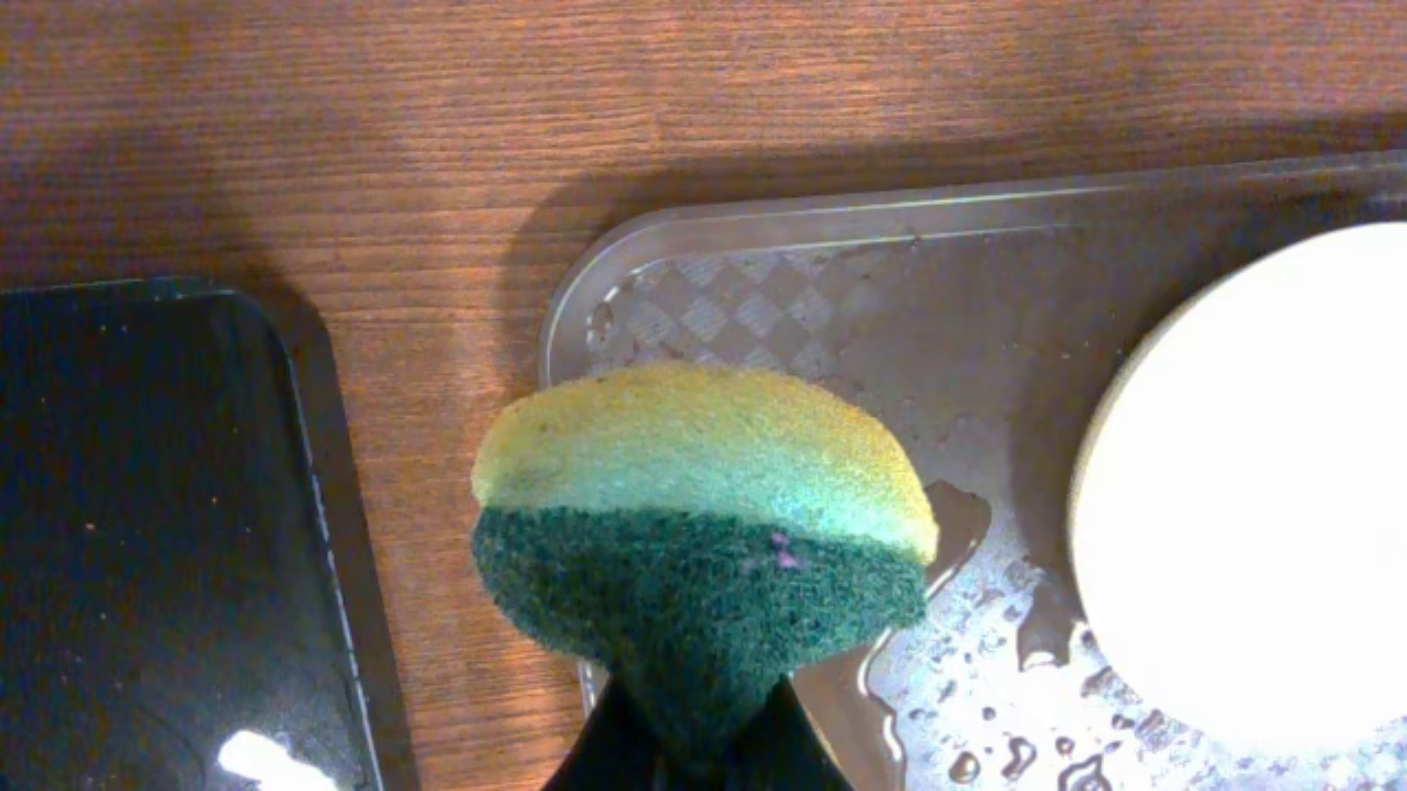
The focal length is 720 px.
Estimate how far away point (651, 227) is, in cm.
21.9
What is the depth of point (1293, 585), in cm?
26.0
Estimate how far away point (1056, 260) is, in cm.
24.1
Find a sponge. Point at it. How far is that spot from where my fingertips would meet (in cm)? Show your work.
Where the fingertips would meet: at (698, 649), depth: about 9.5 cm
Sponge: at (706, 537), depth: about 7.4 cm
Forward = object depth - fingertip depth = 7.4 - 9.5 = -2.1 cm
Right of the fingertips: about 0.1 cm
Down from the fingertips: about -1.9 cm
Straight-line distance = sqrt(forward^2 + right^2 + down^2) = sqrt((-2.1)^2 + 0.1^2 + (-1.9)^2) = 2.8 cm
